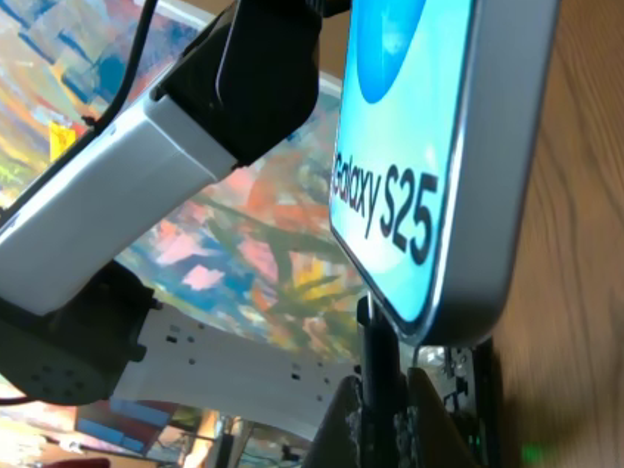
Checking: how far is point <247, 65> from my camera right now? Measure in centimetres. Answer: 23 centimetres
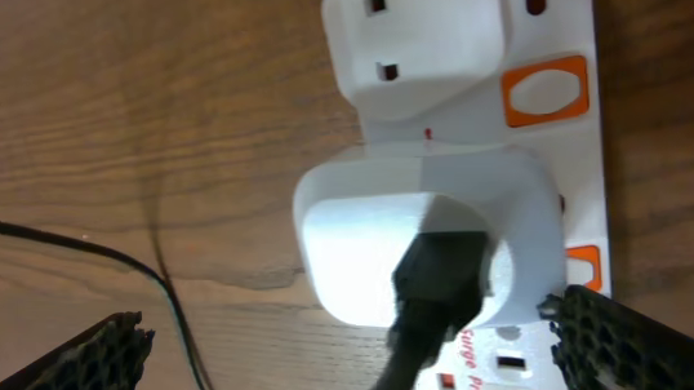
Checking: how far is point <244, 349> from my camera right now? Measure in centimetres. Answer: 23 centimetres
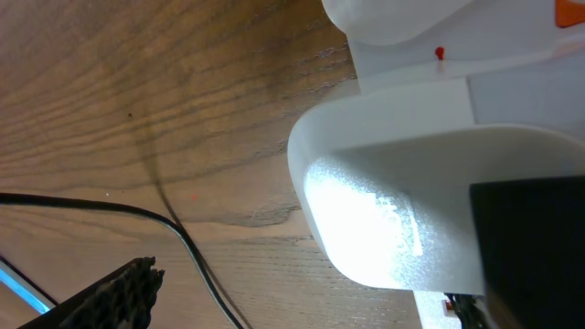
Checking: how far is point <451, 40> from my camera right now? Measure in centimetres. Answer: 7 centimetres
